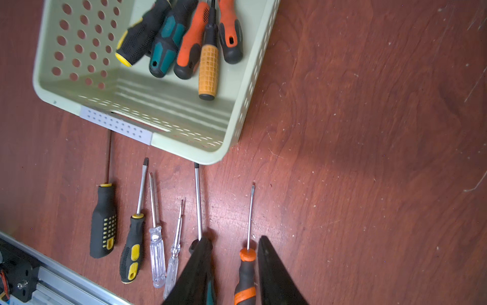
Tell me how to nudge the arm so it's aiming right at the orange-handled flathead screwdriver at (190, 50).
2.2 inches to the left, 3.8 inches up
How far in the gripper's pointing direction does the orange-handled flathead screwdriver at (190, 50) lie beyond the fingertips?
6.3 inches
